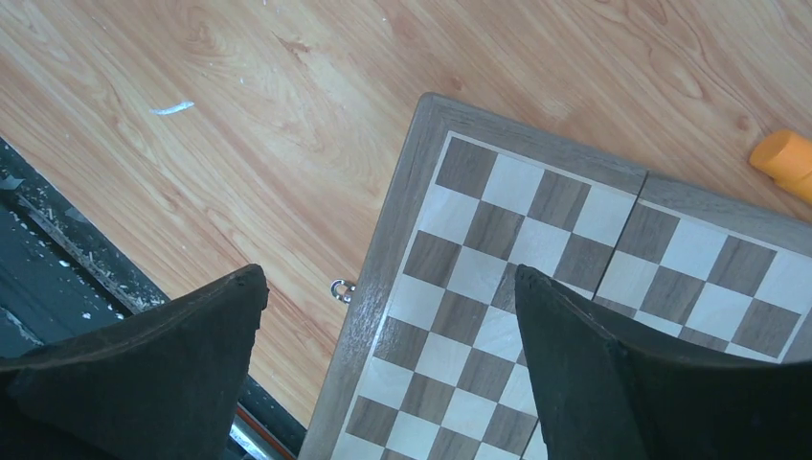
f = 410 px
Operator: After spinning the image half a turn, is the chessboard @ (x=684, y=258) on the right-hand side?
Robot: No
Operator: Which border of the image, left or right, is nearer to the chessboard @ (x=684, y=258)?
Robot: Right
